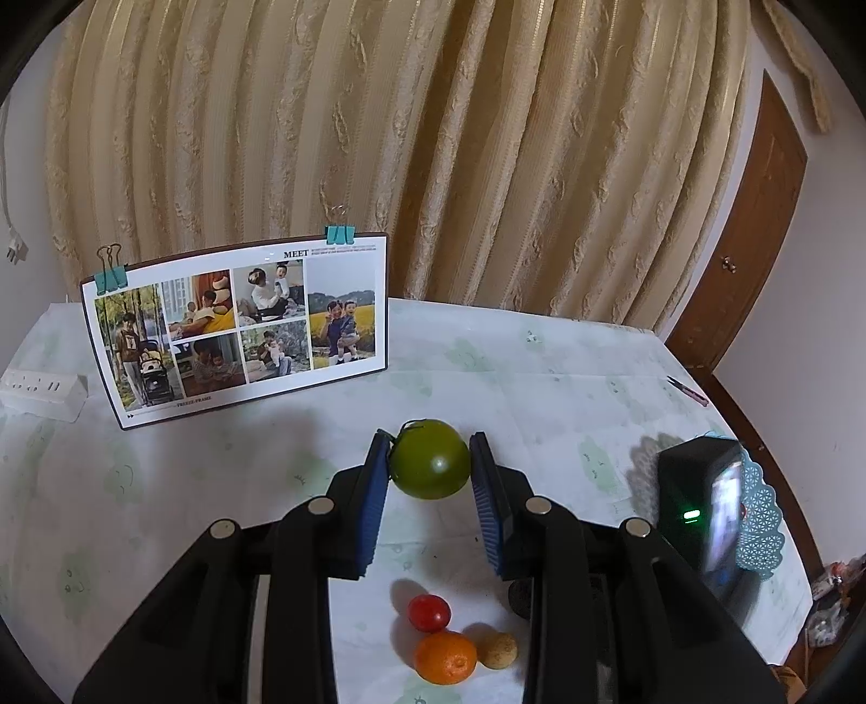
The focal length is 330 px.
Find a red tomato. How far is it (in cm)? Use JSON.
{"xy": [428, 610], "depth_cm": 16.1}
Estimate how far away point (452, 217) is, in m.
0.733
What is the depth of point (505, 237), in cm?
76.4
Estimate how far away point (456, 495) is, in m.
0.255
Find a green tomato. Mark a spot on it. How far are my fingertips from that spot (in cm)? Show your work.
Where the fingertips would meet: at (428, 444), depth: about 13.1 cm
Green tomato: at (431, 465), depth: about 11.7 cm
Ahead = object depth - fingertip depth = 11.7 - 13.1 = -1.4 cm
Right of the fingertips: about 0.1 cm
Down from the fingertips: about 0.4 cm
Straight-line distance = sqrt(ahead^2 + right^2 + down^2) = sqrt((-1.4)^2 + 0.1^2 + 0.4^2) = 1.5 cm
